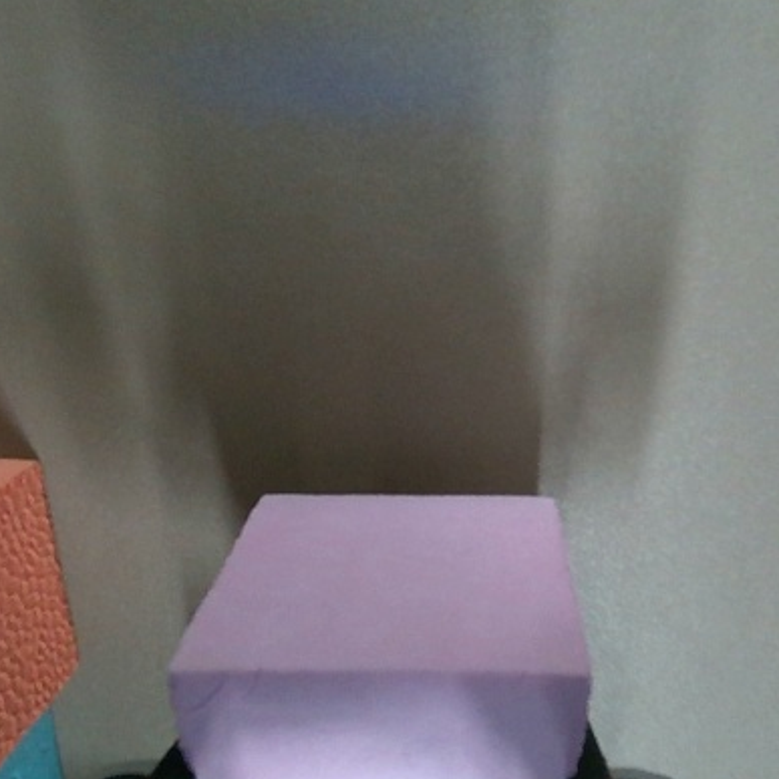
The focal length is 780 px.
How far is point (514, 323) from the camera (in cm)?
16.7
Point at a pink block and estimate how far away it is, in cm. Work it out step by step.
Pixel: (381, 665)
Endpoints: (176, 711), (584, 711)
Apparent size = 584 - 176 = 408 px
Actual size ≈ 6.0 cm
Distance from the camera = focal length × actual size / apparent size = 780 × 6.0 / 408 = 11.5 cm
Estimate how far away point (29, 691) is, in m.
0.18
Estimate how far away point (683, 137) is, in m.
0.15
